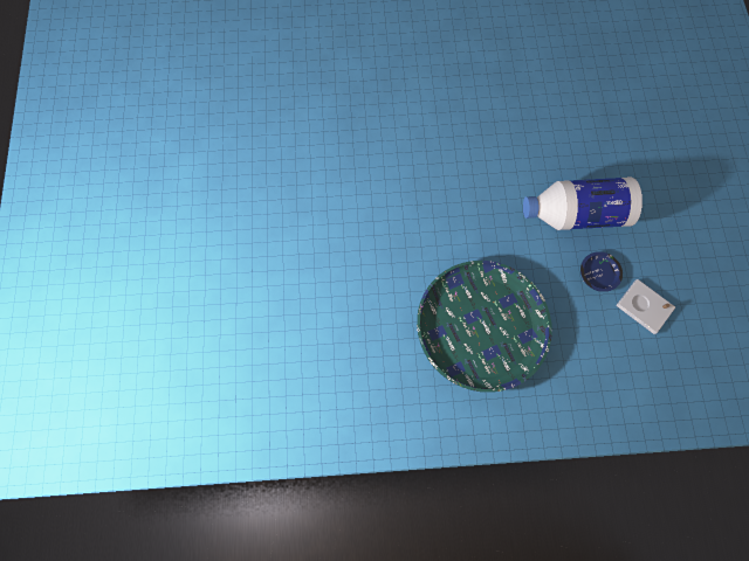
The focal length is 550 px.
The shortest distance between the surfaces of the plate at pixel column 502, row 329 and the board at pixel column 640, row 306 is 10 cm.
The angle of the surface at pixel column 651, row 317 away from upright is 89°.
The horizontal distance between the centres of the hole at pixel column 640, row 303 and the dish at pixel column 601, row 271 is 7 cm.
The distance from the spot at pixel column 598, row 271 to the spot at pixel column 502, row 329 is 16 cm.
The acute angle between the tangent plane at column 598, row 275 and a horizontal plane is 0°.
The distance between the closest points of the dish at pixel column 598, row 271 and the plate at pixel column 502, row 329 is 7 cm.
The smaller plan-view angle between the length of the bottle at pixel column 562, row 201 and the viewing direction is 86°.
